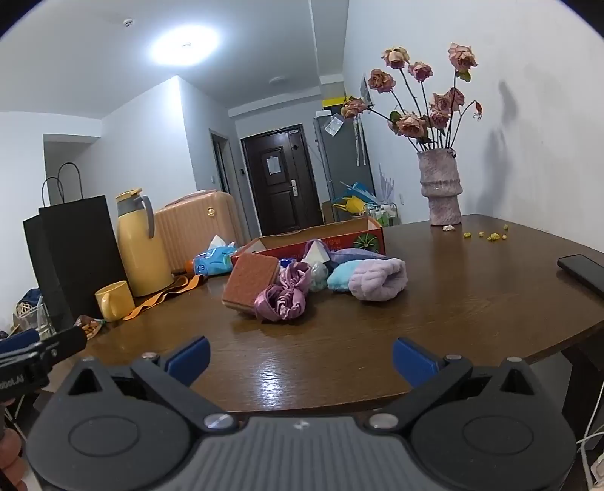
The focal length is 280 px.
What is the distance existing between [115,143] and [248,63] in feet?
6.666

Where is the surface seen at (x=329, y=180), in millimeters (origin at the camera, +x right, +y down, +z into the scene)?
(323, -1125, 3296)

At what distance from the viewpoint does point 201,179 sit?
3093 millimetres

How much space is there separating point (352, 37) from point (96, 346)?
298.7cm

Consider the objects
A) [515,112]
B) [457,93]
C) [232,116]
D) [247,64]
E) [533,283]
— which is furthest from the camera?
[232,116]

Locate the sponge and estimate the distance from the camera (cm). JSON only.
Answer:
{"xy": [248, 281], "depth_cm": 45.5}

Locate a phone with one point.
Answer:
[583,272]

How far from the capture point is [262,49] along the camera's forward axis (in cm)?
252.3

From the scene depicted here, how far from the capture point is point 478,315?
0.300 m

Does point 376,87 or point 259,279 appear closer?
point 259,279

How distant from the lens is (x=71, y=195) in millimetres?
3036

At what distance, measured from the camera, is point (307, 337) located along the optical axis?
0.357 meters

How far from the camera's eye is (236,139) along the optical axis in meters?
4.675

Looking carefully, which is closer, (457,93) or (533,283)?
(533,283)

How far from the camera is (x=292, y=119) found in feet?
15.211

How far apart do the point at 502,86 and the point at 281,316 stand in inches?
33.17

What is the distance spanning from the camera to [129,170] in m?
2.898

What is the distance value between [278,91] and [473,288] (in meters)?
4.902

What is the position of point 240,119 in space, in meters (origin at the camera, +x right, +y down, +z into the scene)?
(-1.197, -2.921, 4.677)
